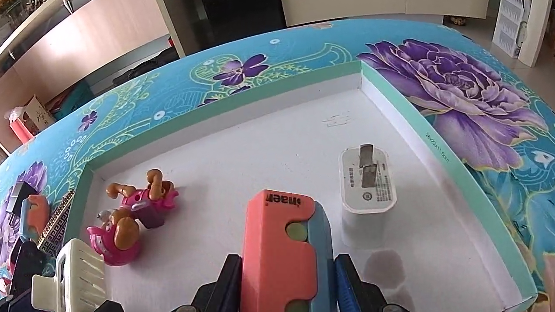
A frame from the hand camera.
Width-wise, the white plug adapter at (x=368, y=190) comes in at 0.03 metres.
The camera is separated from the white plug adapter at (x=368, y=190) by 0.12 metres.
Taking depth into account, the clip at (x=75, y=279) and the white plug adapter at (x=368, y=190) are 0.16 metres apart.
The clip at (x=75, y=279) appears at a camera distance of 0.11 metres.
